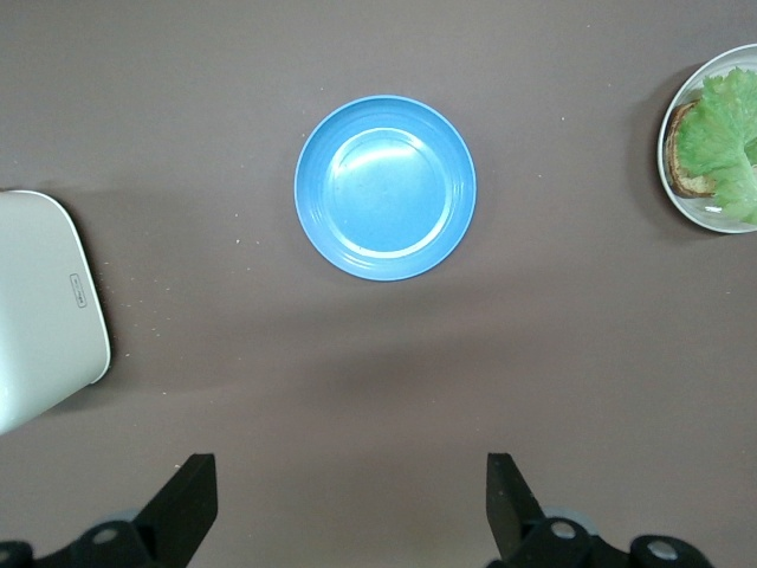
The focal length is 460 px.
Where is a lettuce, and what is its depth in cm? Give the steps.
Position in the image: (716, 142)
Opposite edges: (716, 77), (716, 204)
Size in pixels = 204 - 77 = 127 px
Real size ≈ 12.9 cm
Distance from the camera = focal length · real size / size in pixels = 460 · 12.9 / 127 = 46.7 cm
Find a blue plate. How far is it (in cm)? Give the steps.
Position in the image: (385, 178)
Opposite edges: (385, 96), (385, 279)
Size in pixels = 279 - 96 = 183 px
Real size ≈ 19.8 cm
Distance from the camera = focal length · real size / size in pixels = 460 · 19.8 / 183 = 49.8 cm
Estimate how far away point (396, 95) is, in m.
0.50
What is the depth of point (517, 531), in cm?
11.5
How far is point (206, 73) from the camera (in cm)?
49.3
